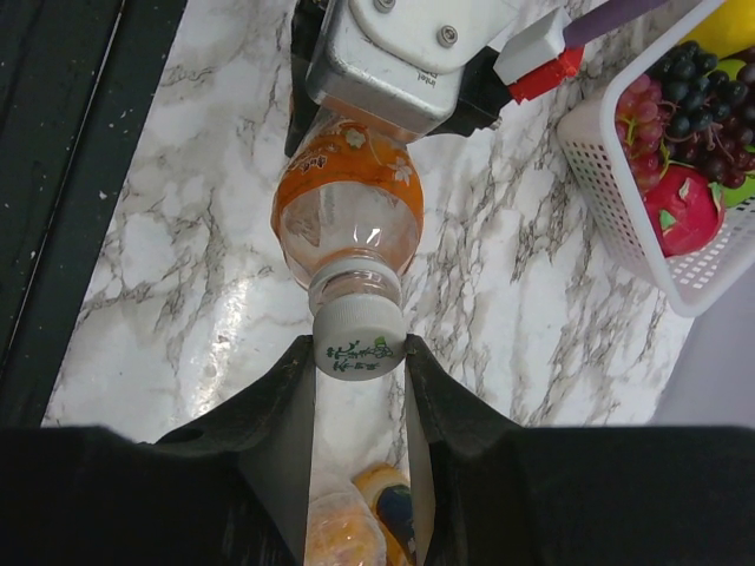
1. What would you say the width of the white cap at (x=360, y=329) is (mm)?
27 millimetres
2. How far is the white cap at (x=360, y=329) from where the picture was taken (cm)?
13.4 centimetres
